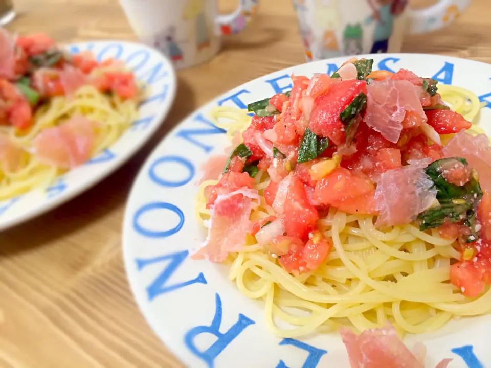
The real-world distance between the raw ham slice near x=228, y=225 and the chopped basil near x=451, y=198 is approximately 111 mm.
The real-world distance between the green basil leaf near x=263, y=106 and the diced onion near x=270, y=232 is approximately 82 mm.
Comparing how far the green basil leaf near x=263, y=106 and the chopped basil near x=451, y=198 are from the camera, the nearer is the chopped basil.
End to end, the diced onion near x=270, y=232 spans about 15 mm.
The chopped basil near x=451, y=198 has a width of 30 mm.
